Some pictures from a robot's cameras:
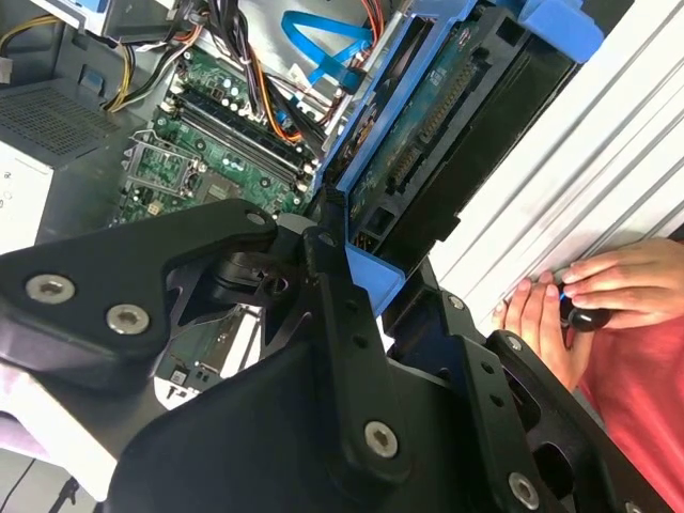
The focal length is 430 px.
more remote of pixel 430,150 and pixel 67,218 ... pixel 67,218
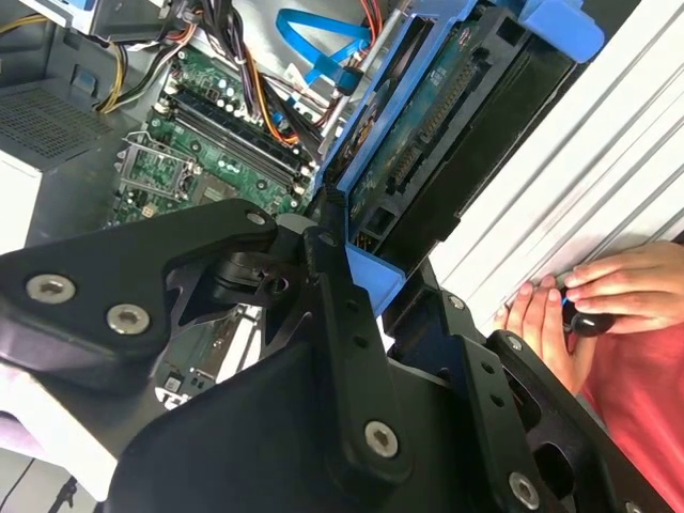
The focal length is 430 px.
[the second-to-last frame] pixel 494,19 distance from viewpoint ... 0.09 meters
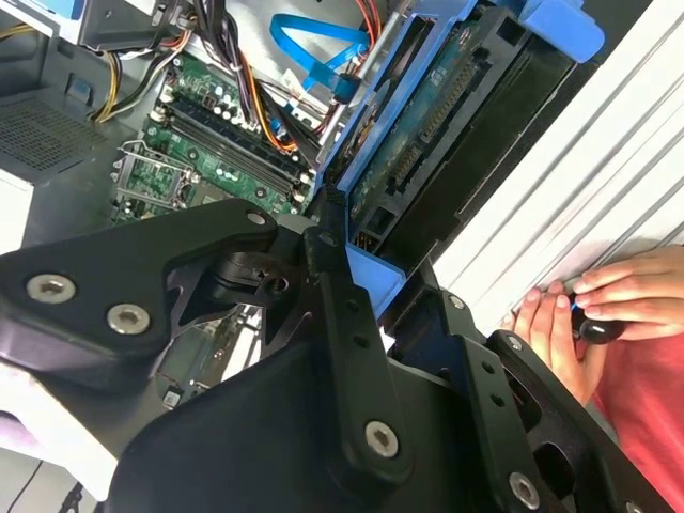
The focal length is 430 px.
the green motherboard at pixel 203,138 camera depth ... 0.41 meters
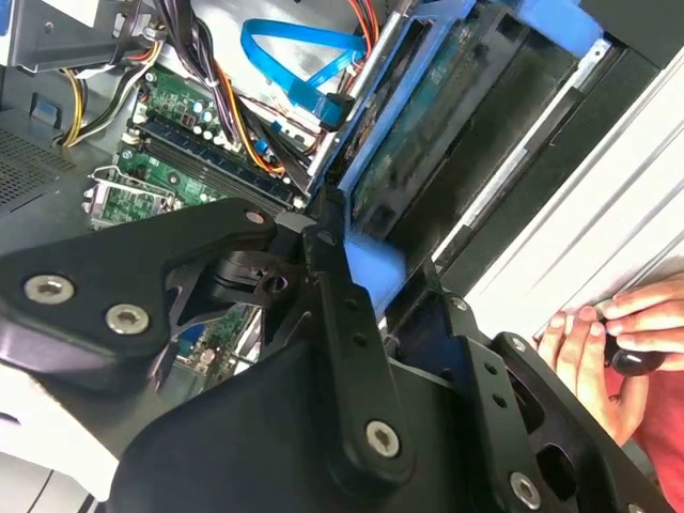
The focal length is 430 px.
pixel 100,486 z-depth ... 0.06 meters
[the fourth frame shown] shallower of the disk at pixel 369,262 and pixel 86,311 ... pixel 86,311
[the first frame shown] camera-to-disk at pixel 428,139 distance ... 0.11 meters
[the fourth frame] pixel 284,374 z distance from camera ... 0.08 meters
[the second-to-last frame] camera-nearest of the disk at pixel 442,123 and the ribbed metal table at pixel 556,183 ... the disk
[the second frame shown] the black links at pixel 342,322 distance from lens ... 0.09 meters
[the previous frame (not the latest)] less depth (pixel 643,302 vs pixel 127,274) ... pixel 127,274
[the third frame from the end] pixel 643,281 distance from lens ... 0.42 meters
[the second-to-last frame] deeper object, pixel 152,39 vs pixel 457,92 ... pixel 152,39
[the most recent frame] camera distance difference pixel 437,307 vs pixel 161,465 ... 0.07 meters
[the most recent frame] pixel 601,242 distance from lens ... 0.40 meters
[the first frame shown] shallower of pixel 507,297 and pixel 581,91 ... pixel 581,91
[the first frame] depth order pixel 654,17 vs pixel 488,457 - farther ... pixel 654,17
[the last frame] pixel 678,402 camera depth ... 0.54 meters
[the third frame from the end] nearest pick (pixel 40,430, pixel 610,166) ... pixel 40,430
